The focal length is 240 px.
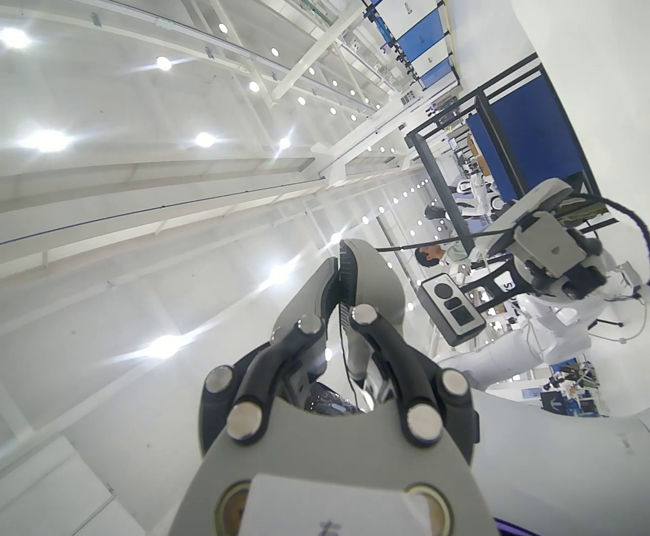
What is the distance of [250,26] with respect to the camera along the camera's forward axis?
3.988 metres

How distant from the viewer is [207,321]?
3.603m

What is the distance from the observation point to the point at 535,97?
1228mm

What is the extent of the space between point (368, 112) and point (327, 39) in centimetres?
286.4

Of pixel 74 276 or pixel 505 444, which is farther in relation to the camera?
pixel 74 276

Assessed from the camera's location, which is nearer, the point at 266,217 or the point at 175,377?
the point at 175,377

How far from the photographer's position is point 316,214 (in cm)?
537.7

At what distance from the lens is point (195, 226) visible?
12.101 feet

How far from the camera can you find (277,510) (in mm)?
44

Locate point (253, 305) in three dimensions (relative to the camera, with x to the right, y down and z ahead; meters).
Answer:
(-1.314, 0.848, 4.059)

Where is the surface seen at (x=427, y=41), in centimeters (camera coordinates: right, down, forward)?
(166.2, -375.1, 412.9)

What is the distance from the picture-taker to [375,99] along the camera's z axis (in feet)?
21.535

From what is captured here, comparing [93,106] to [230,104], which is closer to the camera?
[93,106]

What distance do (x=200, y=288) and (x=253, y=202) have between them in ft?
5.330

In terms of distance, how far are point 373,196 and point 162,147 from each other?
508.4 centimetres

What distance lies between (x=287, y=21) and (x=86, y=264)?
5.303 metres

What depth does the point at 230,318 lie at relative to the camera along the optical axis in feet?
12.484
